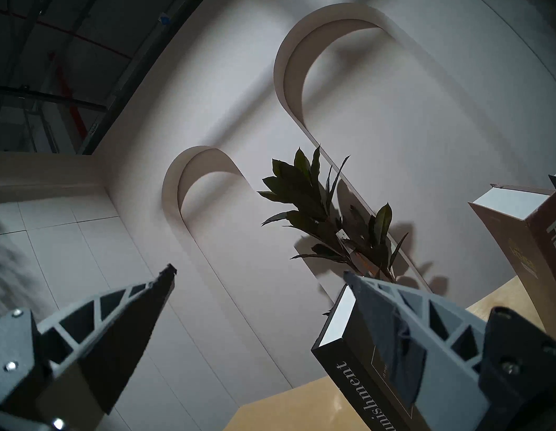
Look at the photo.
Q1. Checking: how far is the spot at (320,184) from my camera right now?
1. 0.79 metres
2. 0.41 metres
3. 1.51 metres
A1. 3

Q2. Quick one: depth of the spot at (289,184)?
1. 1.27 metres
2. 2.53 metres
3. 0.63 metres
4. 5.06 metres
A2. 1

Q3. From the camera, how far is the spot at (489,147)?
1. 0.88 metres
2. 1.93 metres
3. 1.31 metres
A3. 3

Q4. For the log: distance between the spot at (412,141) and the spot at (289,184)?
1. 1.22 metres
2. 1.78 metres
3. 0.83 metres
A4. 3

